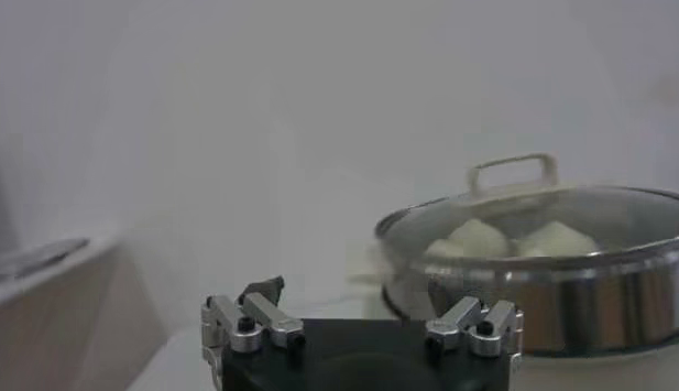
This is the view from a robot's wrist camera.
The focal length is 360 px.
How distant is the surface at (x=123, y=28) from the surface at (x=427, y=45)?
That's roughly 57.5cm.
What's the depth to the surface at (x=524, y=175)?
It's 72.8cm away.
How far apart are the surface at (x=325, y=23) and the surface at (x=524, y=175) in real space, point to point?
Approximately 49.4cm.
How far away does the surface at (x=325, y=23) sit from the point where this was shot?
Around 68.4cm.
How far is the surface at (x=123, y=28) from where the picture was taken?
It's 67.6cm away.
